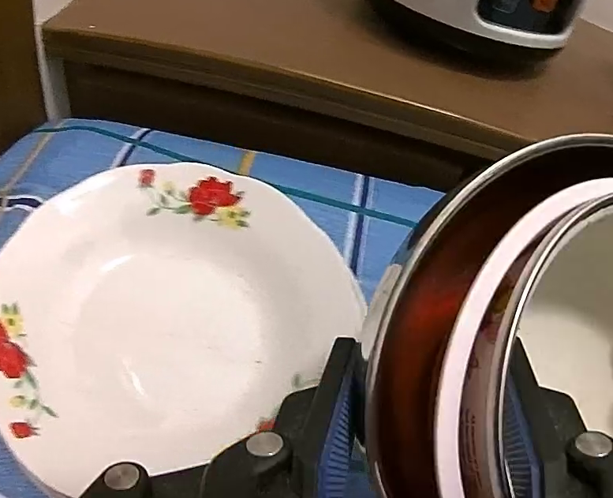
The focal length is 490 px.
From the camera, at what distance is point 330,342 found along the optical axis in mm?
210

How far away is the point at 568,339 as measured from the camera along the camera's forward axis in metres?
0.139

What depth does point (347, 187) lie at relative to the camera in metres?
0.308

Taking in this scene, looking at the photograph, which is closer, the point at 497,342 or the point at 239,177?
the point at 497,342

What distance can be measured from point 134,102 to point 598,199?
0.348m

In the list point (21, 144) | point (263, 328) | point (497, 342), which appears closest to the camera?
point (497, 342)

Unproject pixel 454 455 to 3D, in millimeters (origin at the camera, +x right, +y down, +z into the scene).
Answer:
(27, 41, 85)

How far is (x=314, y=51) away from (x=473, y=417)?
0.306 m

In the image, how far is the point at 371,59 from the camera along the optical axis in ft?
1.114

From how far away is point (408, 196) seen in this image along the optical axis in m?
0.310

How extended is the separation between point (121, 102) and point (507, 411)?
36.6cm

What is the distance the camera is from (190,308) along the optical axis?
230 mm

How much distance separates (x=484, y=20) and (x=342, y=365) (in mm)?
307

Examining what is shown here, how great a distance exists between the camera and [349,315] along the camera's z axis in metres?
0.217

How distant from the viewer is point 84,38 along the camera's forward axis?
318mm

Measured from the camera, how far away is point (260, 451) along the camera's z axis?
7.9 cm

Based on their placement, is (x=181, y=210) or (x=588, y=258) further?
(x=181, y=210)

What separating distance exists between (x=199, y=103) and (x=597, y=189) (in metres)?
0.302

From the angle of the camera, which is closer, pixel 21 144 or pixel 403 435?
pixel 403 435

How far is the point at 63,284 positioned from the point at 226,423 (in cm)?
10.3

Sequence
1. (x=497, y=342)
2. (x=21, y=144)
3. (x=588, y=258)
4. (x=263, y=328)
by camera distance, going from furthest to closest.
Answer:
1. (x=21, y=144)
2. (x=263, y=328)
3. (x=588, y=258)
4. (x=497, y=342)

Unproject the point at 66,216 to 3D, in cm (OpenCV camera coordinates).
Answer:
(-12.2, -1.4, 22.1)

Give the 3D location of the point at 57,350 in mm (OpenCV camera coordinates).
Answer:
(-115, 46, 196)
